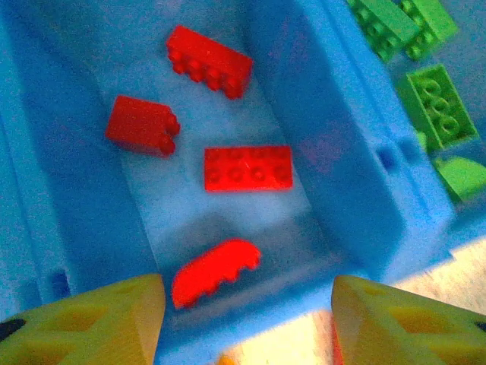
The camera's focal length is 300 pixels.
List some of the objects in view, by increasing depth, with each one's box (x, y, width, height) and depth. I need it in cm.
- blue plastic bin: [0, 0, 486, 365], 13.7 cm
- red toy brick: [172, 239, 89, 70], 18.7 cm
- green toy brick: [434, 157, 52, 46], 20.2 cm
- red toy brick: [106, 96, 75, 61], 20.5 cm
- red toy brick: [204, 146, 88, 46], 21.2 cm
- red toy brick: [166, 25, 87, 74], 21.6 cm
- green toy brick: [348, 0, 72, 62], 22.5 cm
- green toy brick: [400, 0, 59, 60], 22.5 cm
- green toy brick: [396, 65, 82, 88], 22.9 cm

